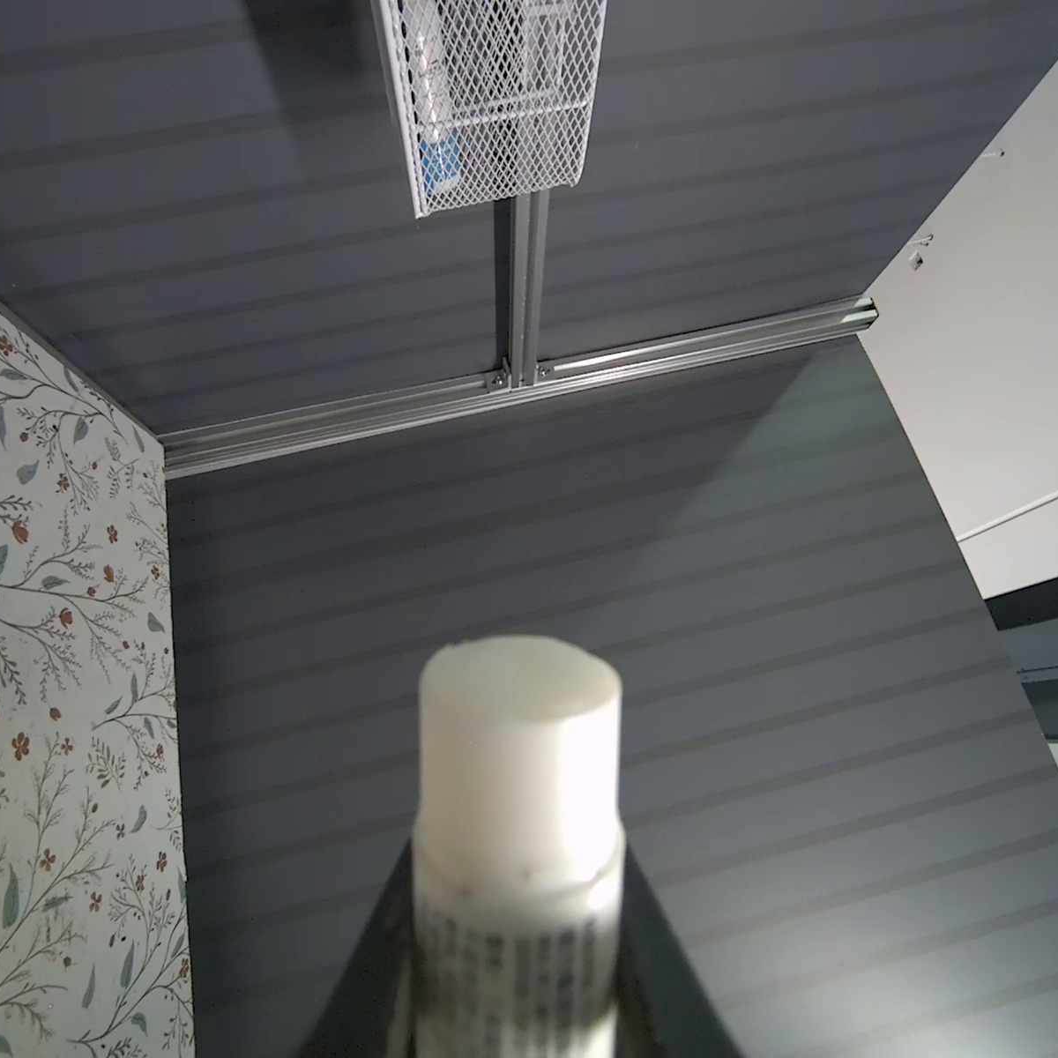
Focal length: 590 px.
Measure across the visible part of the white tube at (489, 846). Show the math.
Real span ≈ 2.5 cm
Edges: (412, 846), (625, 846)
Apparent span = 625 - 412 = 213 px
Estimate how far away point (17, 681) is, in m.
0.429
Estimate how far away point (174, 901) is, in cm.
55.9
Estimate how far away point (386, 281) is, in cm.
59.4
